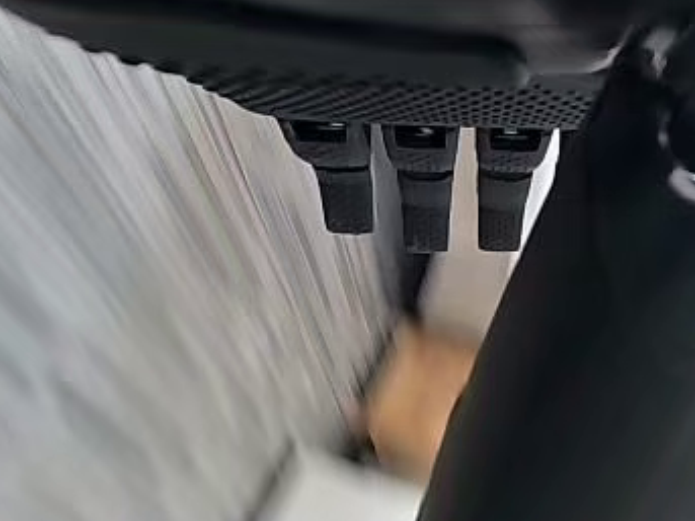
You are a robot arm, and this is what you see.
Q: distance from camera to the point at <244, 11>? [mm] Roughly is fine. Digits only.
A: 70
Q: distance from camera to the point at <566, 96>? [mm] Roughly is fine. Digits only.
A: 95
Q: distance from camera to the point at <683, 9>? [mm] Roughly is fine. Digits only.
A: 59
